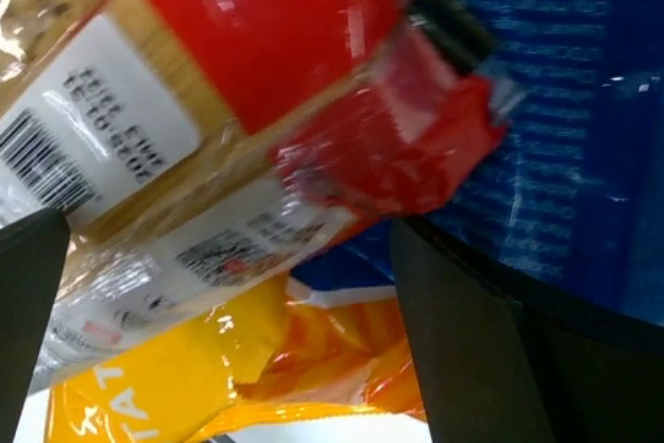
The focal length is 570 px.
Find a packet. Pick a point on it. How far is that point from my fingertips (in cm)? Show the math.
Where the fingertips would meet: at (226, 222), depth ≈ 14.9 cm
Packet: at (262, 96), depth ≈ 11.3 cm
Ahead = object depth − fingertip depth = 11.3 − 14.9 = -3.6 cm
Right of the fingertips ≈ 0.9 cm
Down from the fingertips ≈ -3.0 cm
Straight-line distance = √(ahead² + right² + down²) = √((-3.6)² + 0.9² + (-3.0)²) = 4.8 cm
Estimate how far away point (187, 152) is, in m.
0.126
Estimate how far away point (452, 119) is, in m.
0.111
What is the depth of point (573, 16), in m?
0.106
